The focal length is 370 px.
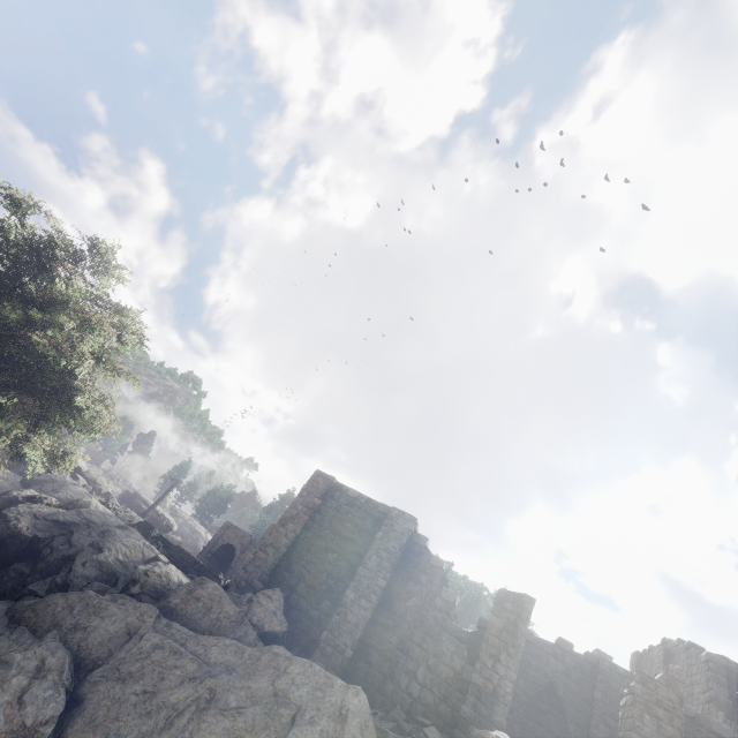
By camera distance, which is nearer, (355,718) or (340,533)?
(355,718)

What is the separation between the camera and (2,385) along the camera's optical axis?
12.5 m

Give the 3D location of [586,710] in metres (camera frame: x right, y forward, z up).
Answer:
(9.20, 15.62, -14.48)

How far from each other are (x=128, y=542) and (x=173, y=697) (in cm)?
1138

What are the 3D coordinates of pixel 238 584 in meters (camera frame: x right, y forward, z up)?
(-5.74, 16.17, -9.43)

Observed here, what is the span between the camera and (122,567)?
55.2ft

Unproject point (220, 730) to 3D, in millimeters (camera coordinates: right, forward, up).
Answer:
(-3595, 8953, -8771)

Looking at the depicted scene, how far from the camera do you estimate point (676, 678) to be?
12133mm

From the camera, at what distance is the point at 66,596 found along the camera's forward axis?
44.4 ft

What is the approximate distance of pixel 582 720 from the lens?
50.7ft

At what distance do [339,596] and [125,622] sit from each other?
7.69 metres

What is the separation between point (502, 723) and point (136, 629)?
40.3 ft

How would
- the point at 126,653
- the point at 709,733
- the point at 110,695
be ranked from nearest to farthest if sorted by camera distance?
the point at 110,695 < the point at 126,653 < the point at 709,733

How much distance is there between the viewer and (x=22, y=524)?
17484 millimetres

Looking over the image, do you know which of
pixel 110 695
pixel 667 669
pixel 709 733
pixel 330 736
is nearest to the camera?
pixel 330 736

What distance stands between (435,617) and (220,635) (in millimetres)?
7928

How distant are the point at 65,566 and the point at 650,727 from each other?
22963 millimetres

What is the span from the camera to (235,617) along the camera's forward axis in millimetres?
13094

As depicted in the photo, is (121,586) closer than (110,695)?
No

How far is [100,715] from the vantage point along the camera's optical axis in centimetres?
955

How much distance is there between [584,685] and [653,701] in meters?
5.44

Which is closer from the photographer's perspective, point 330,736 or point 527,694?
point 330,736

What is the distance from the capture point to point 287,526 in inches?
699
